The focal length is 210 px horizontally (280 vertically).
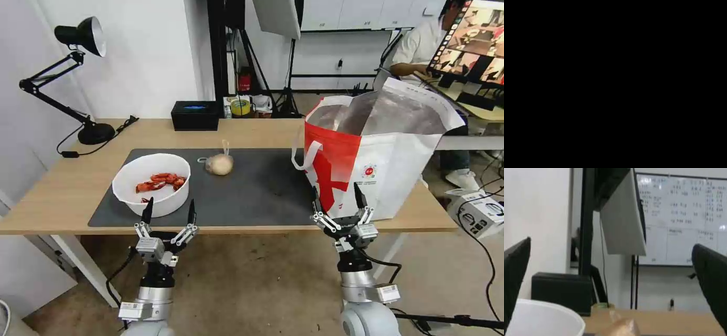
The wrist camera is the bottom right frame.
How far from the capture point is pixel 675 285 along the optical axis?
3.184 metres

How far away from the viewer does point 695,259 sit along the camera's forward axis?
0.128 meters

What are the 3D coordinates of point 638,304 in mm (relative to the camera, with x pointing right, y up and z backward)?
(319, -564, -3079)

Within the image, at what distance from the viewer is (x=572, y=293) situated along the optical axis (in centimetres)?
70.4

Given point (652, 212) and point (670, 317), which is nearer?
point (670, 317)

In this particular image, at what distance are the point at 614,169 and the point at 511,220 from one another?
43.6 centimetres

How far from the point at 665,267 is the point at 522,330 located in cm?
289.0

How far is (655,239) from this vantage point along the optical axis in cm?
295.3

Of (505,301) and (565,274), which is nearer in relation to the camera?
(505,301)

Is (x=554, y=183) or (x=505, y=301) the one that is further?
(x=554, y=183)

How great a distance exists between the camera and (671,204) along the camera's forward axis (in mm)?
2971

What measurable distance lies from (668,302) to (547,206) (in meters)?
2.662

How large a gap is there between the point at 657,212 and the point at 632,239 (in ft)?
3.629

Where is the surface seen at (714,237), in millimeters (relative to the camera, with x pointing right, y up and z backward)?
(1385, 146, -3125)

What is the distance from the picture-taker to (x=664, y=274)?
314.5 centimetres

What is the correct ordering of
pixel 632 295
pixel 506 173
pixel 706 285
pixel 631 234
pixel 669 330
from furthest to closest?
1. pixel 632 295
2. pixel 631 234
3. pixel 506 173
4. pixel 669 330
5. pixel 706 285

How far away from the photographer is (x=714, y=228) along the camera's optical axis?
122.65 inches

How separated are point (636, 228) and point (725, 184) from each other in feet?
6.312

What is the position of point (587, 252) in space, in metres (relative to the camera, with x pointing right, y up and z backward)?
(-0.131, -0.002, -0.974)

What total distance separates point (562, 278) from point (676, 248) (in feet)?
8.276

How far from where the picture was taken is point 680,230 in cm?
301.6

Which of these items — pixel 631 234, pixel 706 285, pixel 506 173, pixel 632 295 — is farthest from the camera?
pixel 632 295

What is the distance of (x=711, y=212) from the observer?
3.095 m
